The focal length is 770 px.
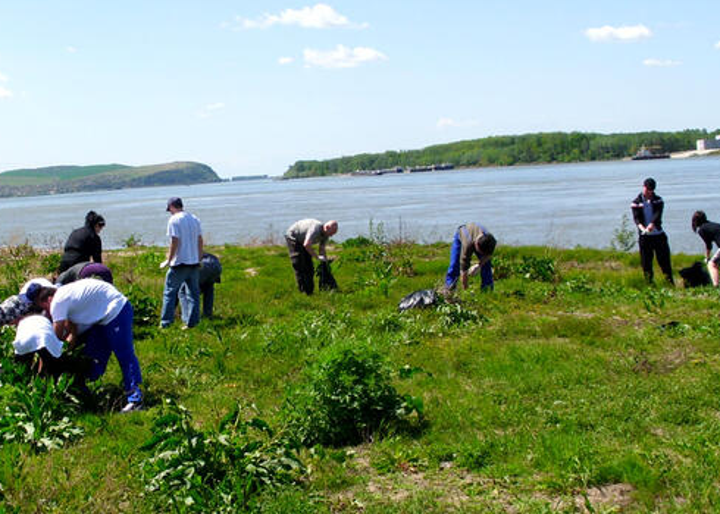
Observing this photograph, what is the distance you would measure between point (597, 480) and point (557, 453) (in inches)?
17.1

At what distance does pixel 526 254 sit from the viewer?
18.7 meters

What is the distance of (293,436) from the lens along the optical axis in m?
6.11

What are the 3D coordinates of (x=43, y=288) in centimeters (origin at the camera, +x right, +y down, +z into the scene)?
(-307, 31, 750)

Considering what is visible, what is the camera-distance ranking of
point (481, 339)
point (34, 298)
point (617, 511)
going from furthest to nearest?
point (481, 339), point (34, 298), point (617, 511)

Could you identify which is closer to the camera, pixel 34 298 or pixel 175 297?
pixel 34 298

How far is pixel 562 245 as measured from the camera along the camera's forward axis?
2487cm

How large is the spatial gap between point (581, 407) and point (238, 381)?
11.6 feet

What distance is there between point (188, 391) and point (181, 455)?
2658 mm

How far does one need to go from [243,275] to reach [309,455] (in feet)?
35.0

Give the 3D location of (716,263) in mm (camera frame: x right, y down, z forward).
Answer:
(6053, 113, 12999)

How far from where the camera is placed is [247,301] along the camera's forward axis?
42.2ft

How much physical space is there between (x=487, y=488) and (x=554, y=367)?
2.99 m

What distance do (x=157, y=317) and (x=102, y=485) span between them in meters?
6.31

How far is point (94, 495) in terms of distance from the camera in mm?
5172

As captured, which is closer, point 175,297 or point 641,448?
point 641,448

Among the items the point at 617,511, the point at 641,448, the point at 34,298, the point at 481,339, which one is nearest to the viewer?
the point at 617,511

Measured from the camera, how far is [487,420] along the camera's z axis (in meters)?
6.58

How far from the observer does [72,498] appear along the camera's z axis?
5.18 metres

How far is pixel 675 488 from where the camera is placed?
16.5ft

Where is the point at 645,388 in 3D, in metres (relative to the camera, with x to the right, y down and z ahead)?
(2.68, 1.23, 7.20)

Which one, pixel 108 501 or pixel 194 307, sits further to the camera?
pixel 194 307

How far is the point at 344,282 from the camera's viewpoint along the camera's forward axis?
48.5ft
